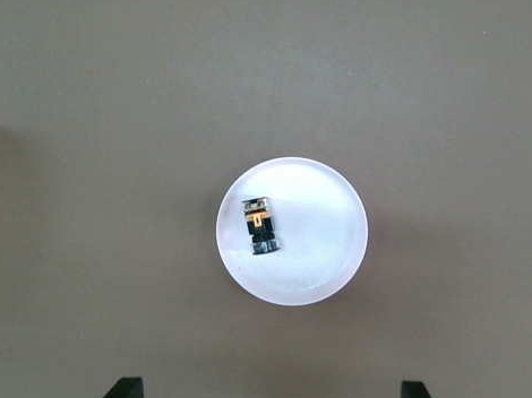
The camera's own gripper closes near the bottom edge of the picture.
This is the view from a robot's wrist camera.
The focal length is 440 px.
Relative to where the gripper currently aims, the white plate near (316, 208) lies 28 millimeters to the right and 45 millimeters up.
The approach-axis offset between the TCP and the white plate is 381 millimeters.
